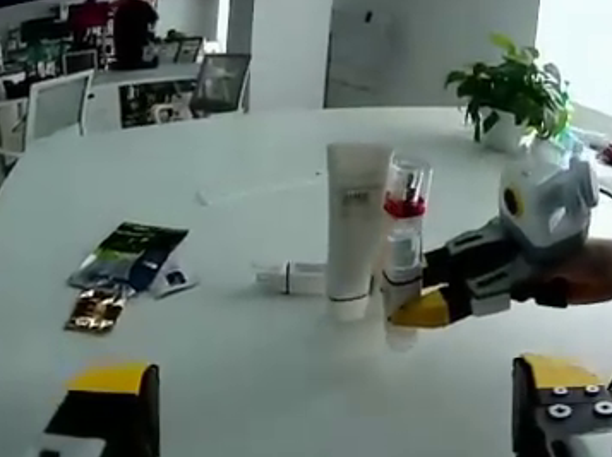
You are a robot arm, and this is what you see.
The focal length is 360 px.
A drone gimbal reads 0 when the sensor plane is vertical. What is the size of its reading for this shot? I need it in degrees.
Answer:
30
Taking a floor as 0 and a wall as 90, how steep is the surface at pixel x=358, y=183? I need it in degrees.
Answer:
85
